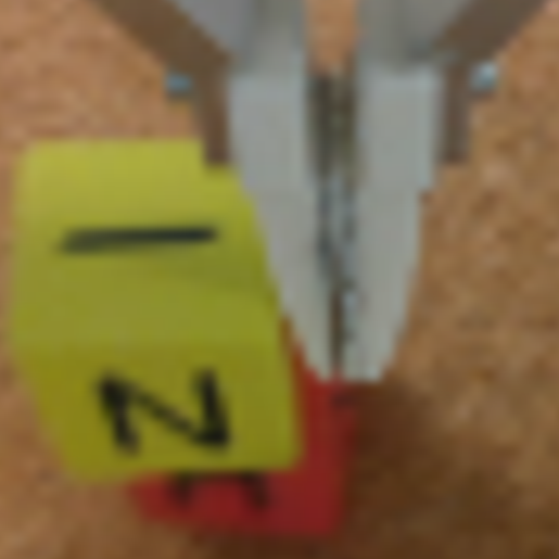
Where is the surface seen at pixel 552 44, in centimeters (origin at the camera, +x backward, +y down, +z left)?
(-27.9, -5.0, -5.7)

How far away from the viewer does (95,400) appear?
0.175m

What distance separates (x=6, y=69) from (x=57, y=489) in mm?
100

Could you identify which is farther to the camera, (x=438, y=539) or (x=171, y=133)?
(x=171, y=133)

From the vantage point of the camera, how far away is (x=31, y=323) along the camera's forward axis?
0.167 meters

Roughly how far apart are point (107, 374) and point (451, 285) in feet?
0.305

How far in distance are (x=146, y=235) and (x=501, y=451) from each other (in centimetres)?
8.5

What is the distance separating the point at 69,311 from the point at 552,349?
4.02 inches

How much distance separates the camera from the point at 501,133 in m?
0.266

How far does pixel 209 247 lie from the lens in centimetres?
16.7

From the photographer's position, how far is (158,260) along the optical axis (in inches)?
6.58

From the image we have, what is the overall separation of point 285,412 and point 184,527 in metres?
0.053

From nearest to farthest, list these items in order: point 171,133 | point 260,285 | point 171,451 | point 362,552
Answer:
point 260,285 → point 171,451 → point 362,552 → point 171,133

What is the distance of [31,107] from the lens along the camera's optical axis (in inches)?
10.99

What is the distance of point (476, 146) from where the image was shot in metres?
0.264

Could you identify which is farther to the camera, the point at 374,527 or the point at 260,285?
the point at 374,527

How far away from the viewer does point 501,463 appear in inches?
8.80

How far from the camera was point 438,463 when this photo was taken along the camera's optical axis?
224 millimetres

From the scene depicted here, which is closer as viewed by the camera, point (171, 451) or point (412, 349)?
point (171, 451)

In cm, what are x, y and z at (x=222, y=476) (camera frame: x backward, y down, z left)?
(-20.8, 3.1, 0.9)

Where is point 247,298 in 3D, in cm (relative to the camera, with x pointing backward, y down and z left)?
(-16.3, 0.2, 0.4)

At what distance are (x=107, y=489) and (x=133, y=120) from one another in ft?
0.273

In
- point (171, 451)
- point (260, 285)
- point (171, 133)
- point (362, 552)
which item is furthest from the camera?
point (171, 133)
